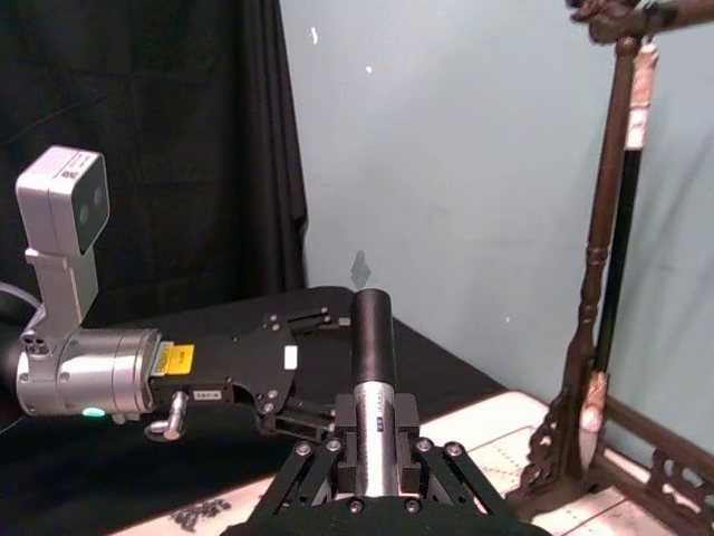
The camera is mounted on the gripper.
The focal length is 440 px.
How much distance separates the camera from the black curtain at 146,134? Measure in cm.

78.3 cm

What is the distance between the camera and the spot at 370,336? Measure in cm.

17.0 cm

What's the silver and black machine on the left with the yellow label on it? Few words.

another robot arm's gripper

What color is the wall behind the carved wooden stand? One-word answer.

Blue

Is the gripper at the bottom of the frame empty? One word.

No

